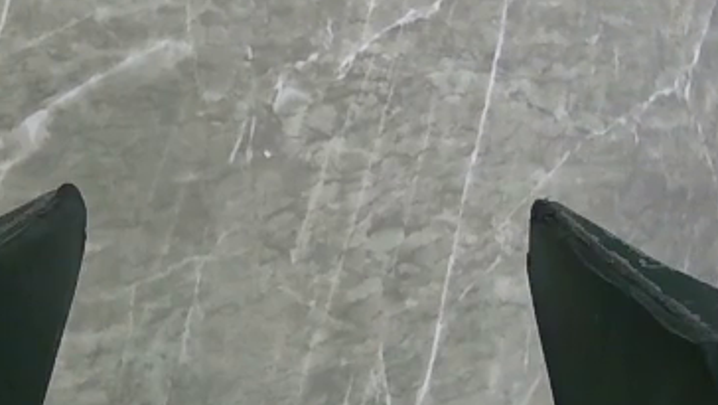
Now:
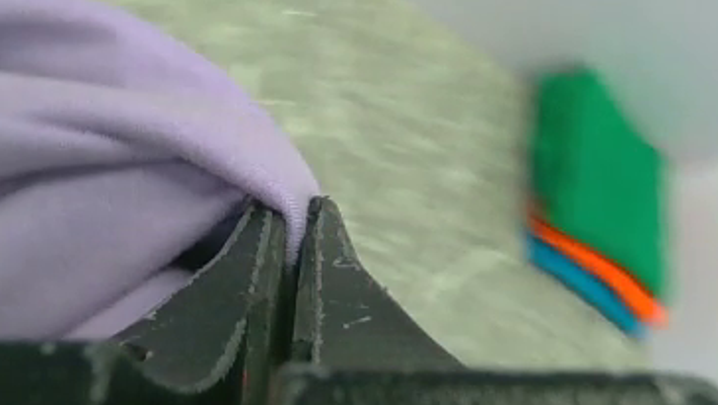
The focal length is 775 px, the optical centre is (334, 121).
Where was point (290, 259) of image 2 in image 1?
on the gripper
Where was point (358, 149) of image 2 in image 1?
out of view
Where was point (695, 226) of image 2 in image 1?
out of view
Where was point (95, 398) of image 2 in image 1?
on the gripper
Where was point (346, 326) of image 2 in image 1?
on the gripper
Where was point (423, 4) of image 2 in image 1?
out of view
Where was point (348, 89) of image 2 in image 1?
out of view
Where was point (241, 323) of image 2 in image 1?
on the gripper
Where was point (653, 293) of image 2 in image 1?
out of view
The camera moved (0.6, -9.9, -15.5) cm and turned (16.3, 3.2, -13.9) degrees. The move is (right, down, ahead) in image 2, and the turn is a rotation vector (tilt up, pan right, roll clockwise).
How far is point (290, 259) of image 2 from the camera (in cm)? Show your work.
Same point in image 1: it moves with the camera, so can't triangulate
Estimated depth ≈ 11.4 cm
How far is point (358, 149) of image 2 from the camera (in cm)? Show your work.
Same point in image 1: out of view, so can't triangulate
Estimated depth ≈ 72.2 cm
